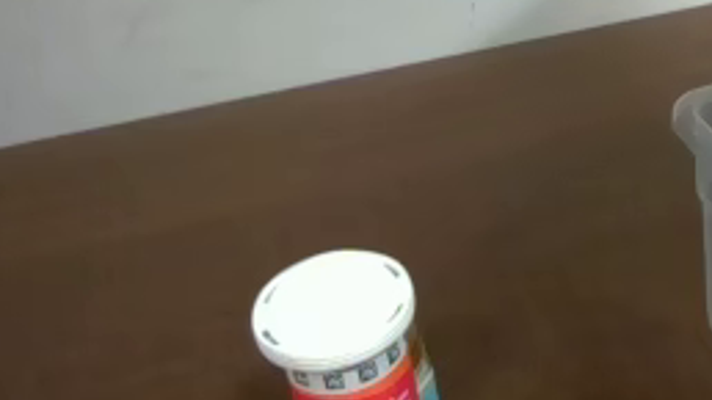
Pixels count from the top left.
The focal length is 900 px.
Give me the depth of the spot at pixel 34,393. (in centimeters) Roughly 41.2 cm from the viewpoint.
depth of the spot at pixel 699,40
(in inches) Roughly 23.1 in.
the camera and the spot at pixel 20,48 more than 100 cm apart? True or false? false
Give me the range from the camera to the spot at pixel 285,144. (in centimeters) I'd estimate 56.6 cm.
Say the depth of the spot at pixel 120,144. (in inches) Estimated at 24.0 in.
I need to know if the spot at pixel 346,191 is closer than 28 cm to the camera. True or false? false
